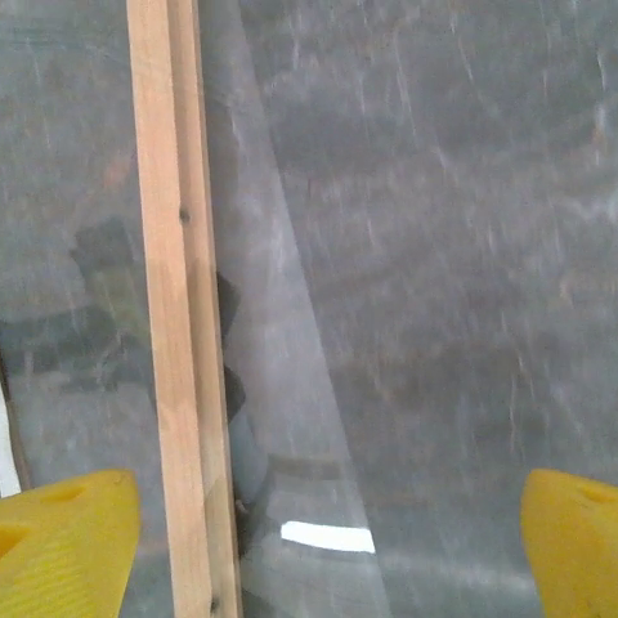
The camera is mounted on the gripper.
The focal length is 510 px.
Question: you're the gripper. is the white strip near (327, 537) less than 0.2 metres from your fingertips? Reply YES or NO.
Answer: YES.

